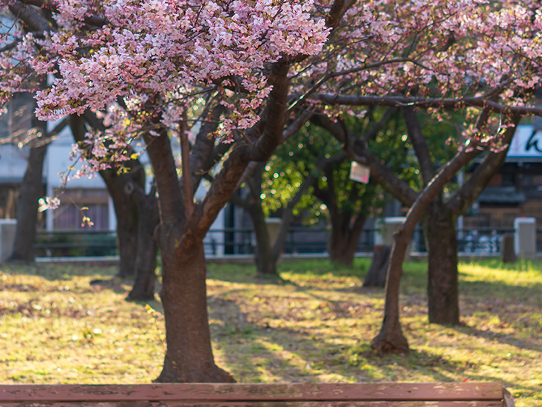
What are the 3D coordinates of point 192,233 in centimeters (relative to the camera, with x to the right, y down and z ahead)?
(-62, 24, 885)

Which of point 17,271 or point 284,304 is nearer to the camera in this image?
point 284,304

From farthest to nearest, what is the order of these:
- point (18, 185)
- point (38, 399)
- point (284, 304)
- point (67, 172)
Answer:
point (18, 185) > point (284, 304) > point (67, 172) > point (38, 399)

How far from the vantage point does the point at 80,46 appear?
784cm

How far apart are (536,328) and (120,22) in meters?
9.37

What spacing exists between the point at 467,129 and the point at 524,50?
1735mm

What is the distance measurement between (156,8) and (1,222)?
22.3m

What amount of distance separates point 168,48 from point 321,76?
2.59 meters

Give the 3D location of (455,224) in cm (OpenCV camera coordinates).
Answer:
(241, 27, 1463)

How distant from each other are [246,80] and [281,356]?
239 inches

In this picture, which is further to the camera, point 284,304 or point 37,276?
point 37,276

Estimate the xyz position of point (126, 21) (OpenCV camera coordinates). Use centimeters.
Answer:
(-90, -113, 684)

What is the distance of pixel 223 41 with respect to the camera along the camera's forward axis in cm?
616

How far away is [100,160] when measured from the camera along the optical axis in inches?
326

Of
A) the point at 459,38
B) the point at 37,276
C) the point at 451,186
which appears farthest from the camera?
the point at 451,186

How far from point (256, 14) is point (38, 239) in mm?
24325

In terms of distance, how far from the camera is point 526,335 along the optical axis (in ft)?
45.5

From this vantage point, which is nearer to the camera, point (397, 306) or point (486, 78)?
point (486, 78)

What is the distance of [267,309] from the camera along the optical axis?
16.9 metres

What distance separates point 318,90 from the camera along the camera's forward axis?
361 inches

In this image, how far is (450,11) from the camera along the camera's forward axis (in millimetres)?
9522

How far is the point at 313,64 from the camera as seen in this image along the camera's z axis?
877 cm

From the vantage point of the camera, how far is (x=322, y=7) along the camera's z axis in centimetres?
749
